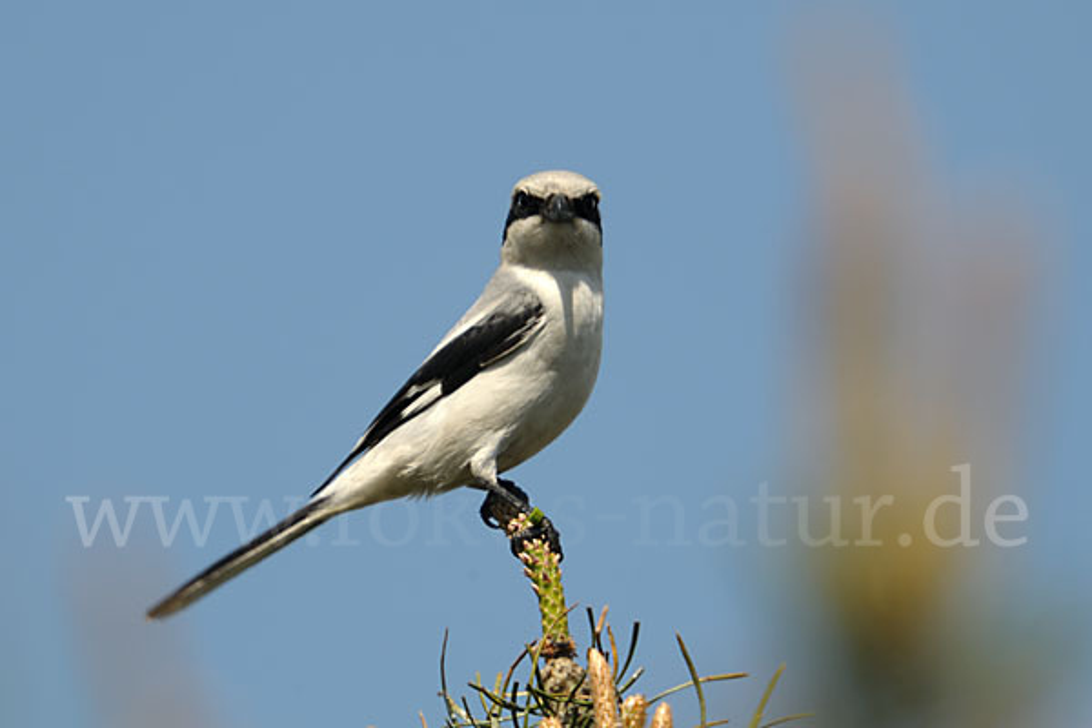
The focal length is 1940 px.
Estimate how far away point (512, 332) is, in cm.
70.7
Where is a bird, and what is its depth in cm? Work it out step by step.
Position in the image: (472, 383)
Edge pixels: (166, 616), (599, 193)
Apparent size = √((599 − 166)² + (616 − 193)²) = 605 px
Real size ≈ 22.0 cm
Depth = focal length × real size / apparent size = 1940 × 22.0 / 605 = 70.5 cm
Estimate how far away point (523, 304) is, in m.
0.713
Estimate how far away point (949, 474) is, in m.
0.363
